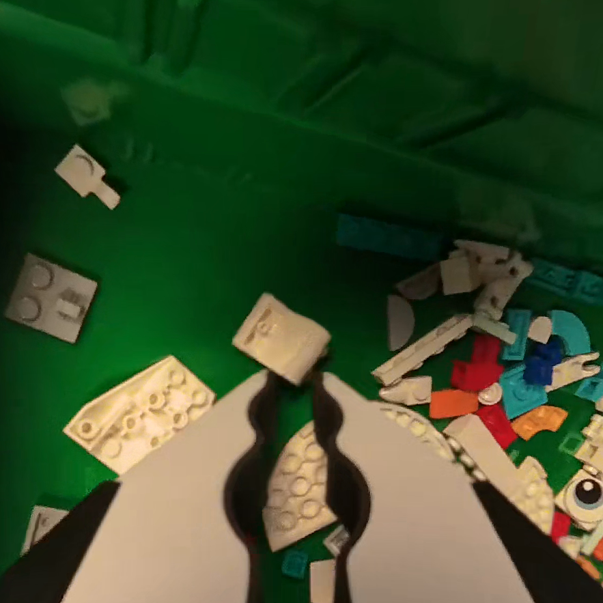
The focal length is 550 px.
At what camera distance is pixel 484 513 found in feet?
0.272

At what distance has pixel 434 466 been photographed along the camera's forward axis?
0.095 m

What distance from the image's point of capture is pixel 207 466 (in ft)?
0.312

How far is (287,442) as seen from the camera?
0.154 m

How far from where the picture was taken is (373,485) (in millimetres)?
90

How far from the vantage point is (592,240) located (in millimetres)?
149

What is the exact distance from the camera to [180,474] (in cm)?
9.3

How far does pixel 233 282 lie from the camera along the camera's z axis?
0.150 metres
